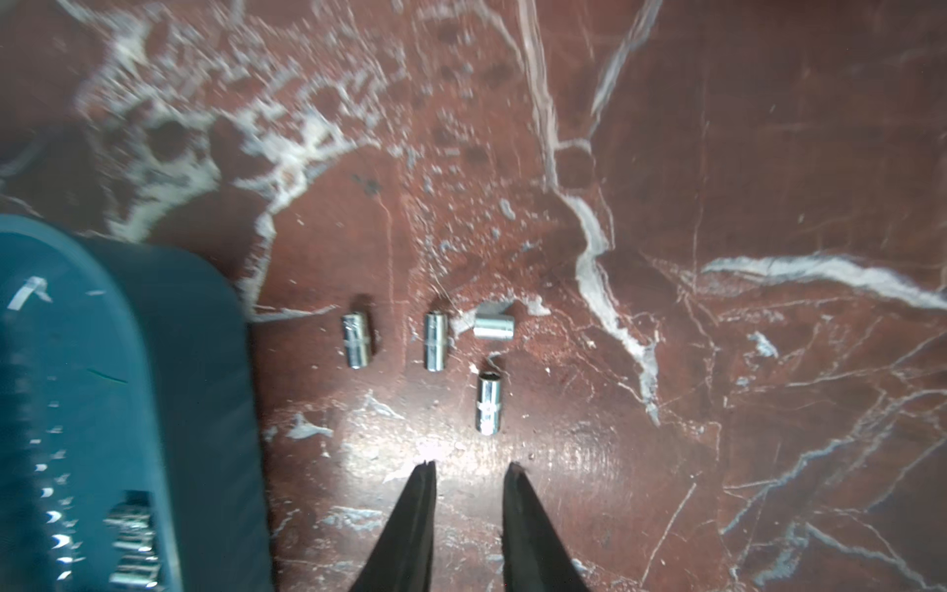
In the wrist camera image, pointing straight at the box @ (179, 359) requires the gripper to move up.
To grasp the box @ (179, 359), the jaws have to slide left.
The distance between the lens and the box @ (179, 359) is 12.4 cm.
